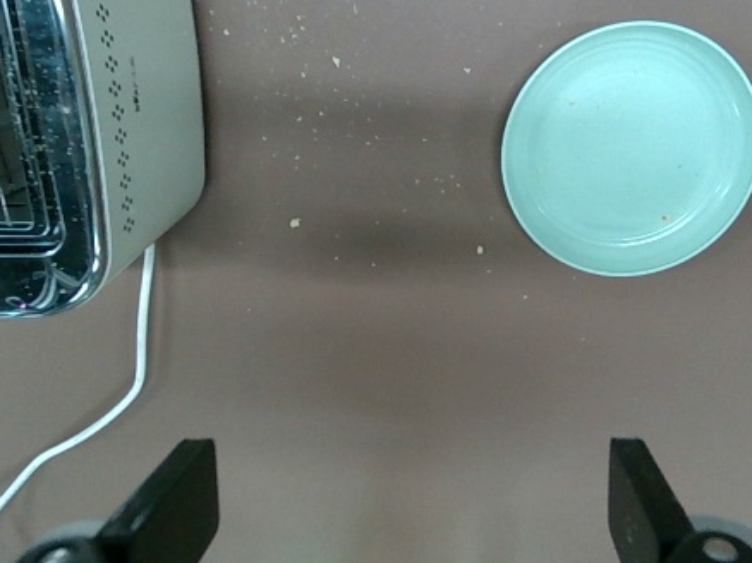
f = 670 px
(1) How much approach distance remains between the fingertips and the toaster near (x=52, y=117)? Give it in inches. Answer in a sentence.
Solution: The approach-axis offset between the TCP and the toaster near (x=52, y=117) is 6.7 in.
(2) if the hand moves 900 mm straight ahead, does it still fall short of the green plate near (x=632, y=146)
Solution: no
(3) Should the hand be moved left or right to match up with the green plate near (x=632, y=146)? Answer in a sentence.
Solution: The green plate near (x=632, y=146) lies to the gripper's right.
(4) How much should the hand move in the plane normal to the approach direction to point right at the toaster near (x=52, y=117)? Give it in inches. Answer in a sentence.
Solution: To line the gripper up with the toaster near (x=52, y=117) in its own frame, it should move 7.5 in left and 3.5 in up.
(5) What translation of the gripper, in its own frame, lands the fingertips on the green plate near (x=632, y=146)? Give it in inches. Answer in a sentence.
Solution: The TCP reaches the green plate near (x=632, y=146) after a tool-frame translation of 5.8 in right, 2.9 in up and 14.3 in forward.
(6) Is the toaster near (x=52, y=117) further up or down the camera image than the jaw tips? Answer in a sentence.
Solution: The toaster near (x=52, y=117) is further up in the camera image.
